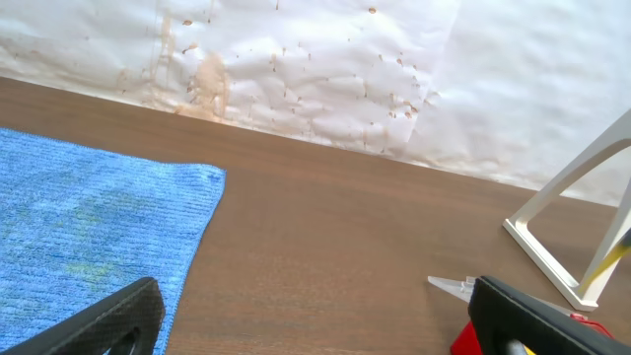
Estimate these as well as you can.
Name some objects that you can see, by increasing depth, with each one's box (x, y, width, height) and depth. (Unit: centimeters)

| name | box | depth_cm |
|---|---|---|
| blue cloth | [0, 128, 225, 226] | 30.2 |
| white plastic stand | [503, 110, 128, 202] | 38.9 |
| white paper sheet | [0, 0, 458, 156] | 56.7 |
| white paper sheet | [404, 0, 227, 205] | 59.8 |

